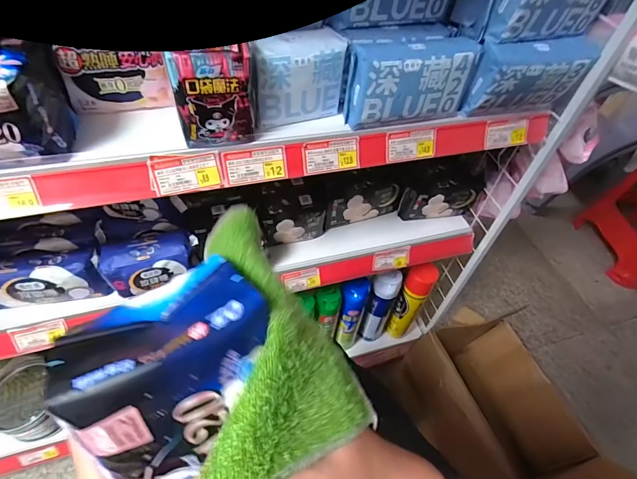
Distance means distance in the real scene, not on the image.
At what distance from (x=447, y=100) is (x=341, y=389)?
1.293 feet

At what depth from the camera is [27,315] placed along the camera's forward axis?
0.570m

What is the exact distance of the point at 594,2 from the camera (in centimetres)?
42.5

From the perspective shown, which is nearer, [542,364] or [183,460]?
[183,460]

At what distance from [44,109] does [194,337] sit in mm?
323

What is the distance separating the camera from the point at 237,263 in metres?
0.217

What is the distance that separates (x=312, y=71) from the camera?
1.318 feet

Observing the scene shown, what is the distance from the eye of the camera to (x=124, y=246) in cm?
52.9

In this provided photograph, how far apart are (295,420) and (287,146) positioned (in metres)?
0.321

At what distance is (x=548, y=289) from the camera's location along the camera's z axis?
121.0cm

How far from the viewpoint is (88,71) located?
38.5 centimetres

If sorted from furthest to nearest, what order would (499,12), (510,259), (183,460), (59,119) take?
1. (510,259)
2. (499,12)
3. (59,119)
4. (183,460)

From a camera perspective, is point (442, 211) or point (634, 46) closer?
point (634, 46)

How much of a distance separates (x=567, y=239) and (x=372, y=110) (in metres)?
1.293

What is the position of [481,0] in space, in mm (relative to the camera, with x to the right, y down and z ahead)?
(199, -291, 438)

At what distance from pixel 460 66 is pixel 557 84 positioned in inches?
5.78

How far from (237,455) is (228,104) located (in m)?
0.325

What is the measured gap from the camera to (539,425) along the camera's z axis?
848mm

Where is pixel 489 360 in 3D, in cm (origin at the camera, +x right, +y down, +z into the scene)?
(45.5, 32.3, 95.6)

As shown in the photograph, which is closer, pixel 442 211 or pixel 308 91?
pixel 308 91

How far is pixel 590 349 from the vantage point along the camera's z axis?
111.0 centimetres

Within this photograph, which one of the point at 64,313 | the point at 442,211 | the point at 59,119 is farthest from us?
the point at 442,211

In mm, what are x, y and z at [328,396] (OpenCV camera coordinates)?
(5, 86, 197)
